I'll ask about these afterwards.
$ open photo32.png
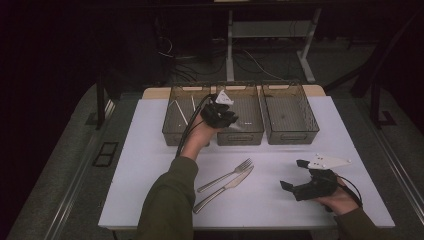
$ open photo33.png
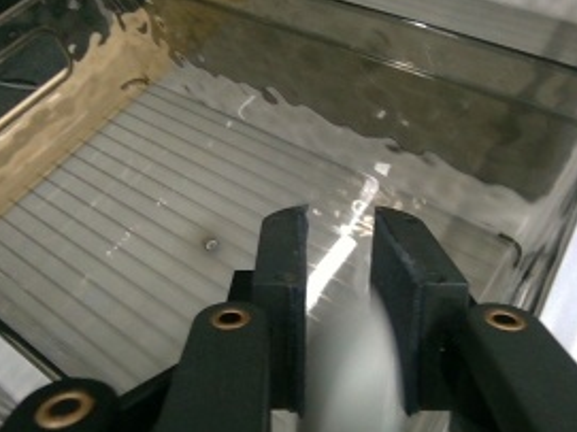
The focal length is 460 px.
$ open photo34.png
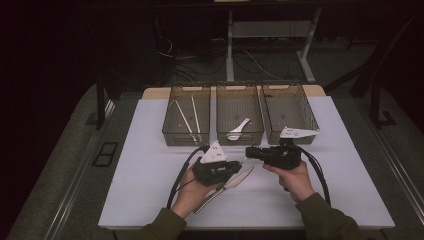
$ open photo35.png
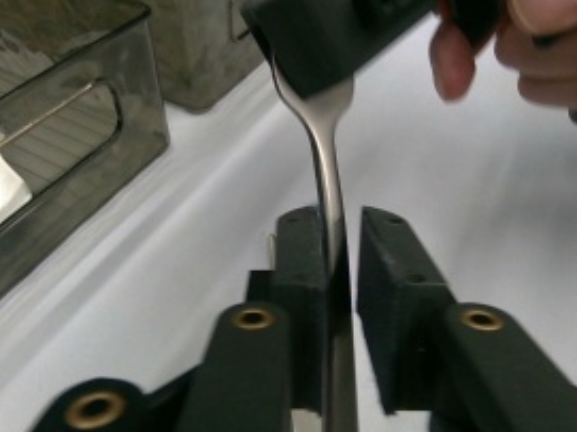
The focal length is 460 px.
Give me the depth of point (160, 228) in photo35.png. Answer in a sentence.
It's roughly 22.2 centimetres from the lens.
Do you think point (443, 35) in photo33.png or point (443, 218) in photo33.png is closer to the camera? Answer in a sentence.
It's point (443, 35) in photo33.png.
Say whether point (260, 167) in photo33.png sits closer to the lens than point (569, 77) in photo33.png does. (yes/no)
No.
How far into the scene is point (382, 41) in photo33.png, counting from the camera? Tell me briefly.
Approximately 20.0 centimetres.
